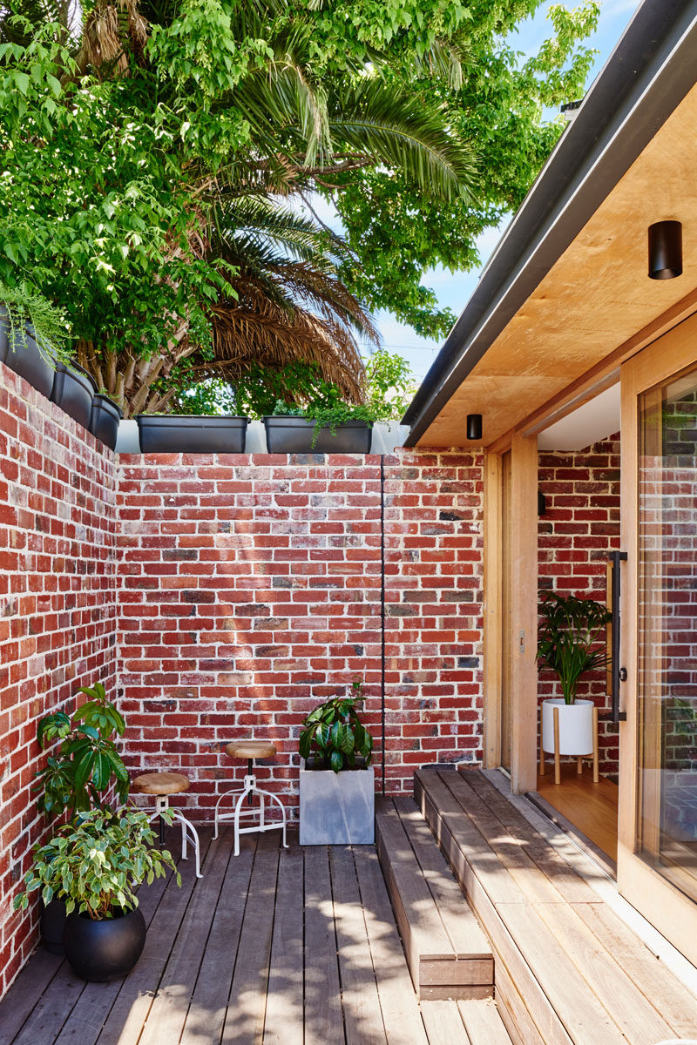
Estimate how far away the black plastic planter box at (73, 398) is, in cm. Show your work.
Edges: (74, 360), (74, 420)
Actual span: about 27.5 cm
Apparent span = 420 - 360 = 60 px
Focal length: about 800 px
Depth = focal length * actual span / apparent span = 800 * 27.5 / 60 = 366.7 cm
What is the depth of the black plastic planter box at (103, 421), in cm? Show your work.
Edges: (96, 393), (113, 450)
Actual span: about 33.1 cm
Apparent span = sqrt((113 - 96)^2 + (450 - 393)^2) = 59 px
Depth = focal length * actual span / apparent span = 800 * 33.1 / 59 = 448.8 cm
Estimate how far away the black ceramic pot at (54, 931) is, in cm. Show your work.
Edges: (55, 899), (52, 953)
Actual span: about 20.9 cm
Apparent span = sqrt((55 - 52)^2 + (953 - 899)^2) = 54 px
Depth = focal length * actual span / apparent span = 800 * 20.9 / 54 = 309.6 cm
